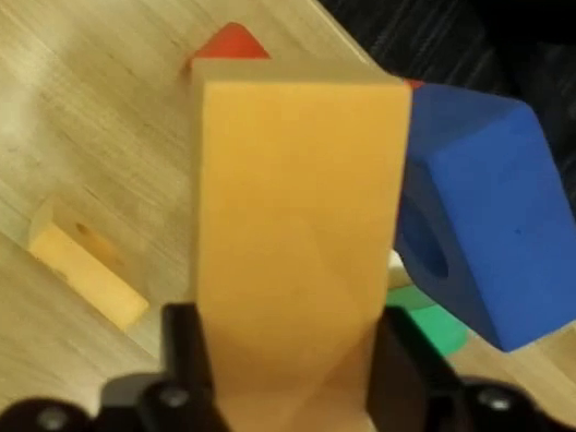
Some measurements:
<question>Please report the distance between the lens and the orange block seen at column 300, row 247. [cm]</question>
<answer>16.2</answer>
<question>How far off is the spot at column 493, row 368 from whoever took this picture, in cm?</question>
<answer>60.4</answer>
<question>What's the depth of the spot at column 494, row 313 in this frame, in cm?</question>
<answer>27.2</answer>
<question>Depth order question: does the spot at column 302, row 422 come after the spot at column 70, row 134 going away from the camera?</question>
<answer>Nope.</answer>
<question>What's the z-distance of the spot at column 166, row 231 from the camera, in cm?</question>
<answer>51.9</answer>
<question>Is the spot at column 166, row 339 at less than 28 cm from the camera?</question>
<answer>Yep.</answer>
<question>From this vantage point, how far off is the spot at column 191, row 30, in cm?</question>
<answer>48.8</answer>
<question>Find the distance between the spot at column 302, row 422 and the orange block seen at column 300, row 247. [cm]</question>
<answer>4.0</answer>
